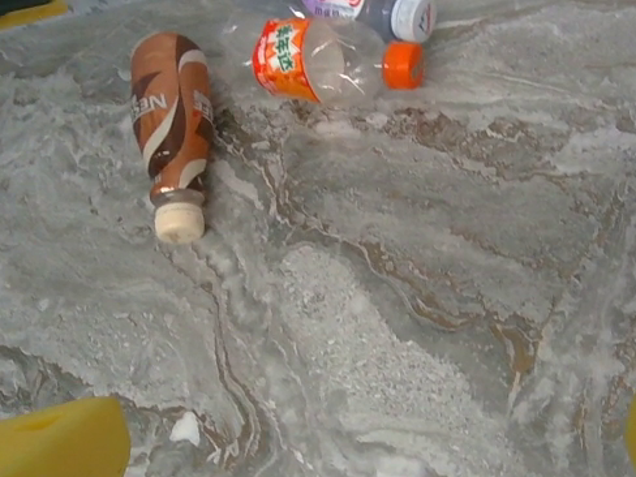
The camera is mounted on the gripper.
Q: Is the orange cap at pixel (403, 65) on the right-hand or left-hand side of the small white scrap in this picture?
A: right
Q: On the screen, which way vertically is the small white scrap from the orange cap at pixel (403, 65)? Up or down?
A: down
